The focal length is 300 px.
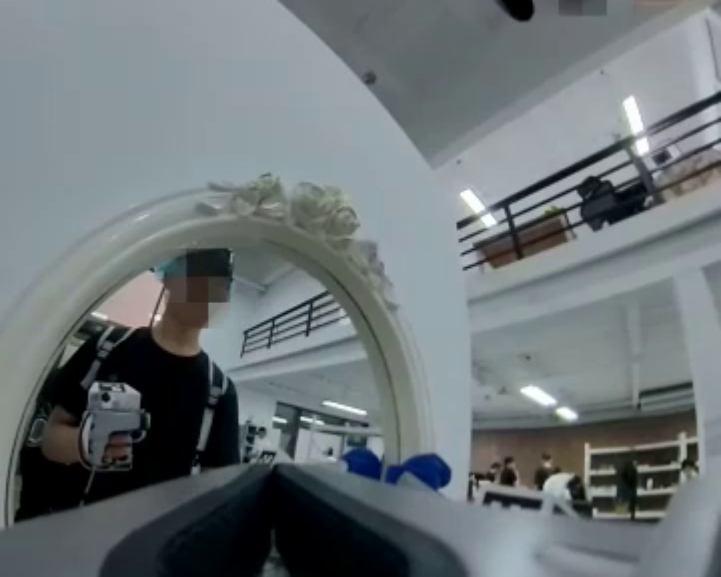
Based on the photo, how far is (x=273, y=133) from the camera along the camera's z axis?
1.473 feet

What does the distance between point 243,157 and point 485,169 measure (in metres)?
4.79

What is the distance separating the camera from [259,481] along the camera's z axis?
0.292 feet

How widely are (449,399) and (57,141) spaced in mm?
736

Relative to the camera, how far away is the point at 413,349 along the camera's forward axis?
449 mm

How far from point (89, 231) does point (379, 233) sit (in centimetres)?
46.6

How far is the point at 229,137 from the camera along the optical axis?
0.38m

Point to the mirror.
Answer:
(187, 385)

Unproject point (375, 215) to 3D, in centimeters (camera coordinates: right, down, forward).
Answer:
(3.1, -13.9, 58.8)

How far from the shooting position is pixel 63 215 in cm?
18.6

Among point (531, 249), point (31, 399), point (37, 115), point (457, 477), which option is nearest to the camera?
point (31, 399)

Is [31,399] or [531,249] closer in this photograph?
[31,399]

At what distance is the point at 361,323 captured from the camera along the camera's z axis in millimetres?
450

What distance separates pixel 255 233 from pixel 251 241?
0.01m

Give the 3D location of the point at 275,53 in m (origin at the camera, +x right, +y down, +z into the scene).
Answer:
(-0.151, -0.525, 0.567)

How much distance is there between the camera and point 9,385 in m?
0.11

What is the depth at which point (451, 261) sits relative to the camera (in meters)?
0.82

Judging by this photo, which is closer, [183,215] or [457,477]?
[183,215]
